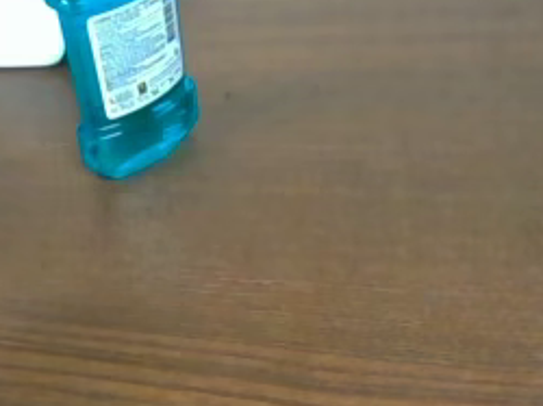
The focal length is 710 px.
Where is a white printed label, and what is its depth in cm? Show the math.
Location: (133, 33)
Endpoints: (129, 3), (150, 100)
Apparent span = sqrt((150 - 129)^2 + (100 - 3)^2) = 99 px
True span ≈ 5.4 cm
Depth = focal length * true span / apparent span = 710 * 5.4 / 99 = 38.7 cm
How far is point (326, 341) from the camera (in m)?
0.299
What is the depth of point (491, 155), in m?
0.379
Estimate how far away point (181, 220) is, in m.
0.371
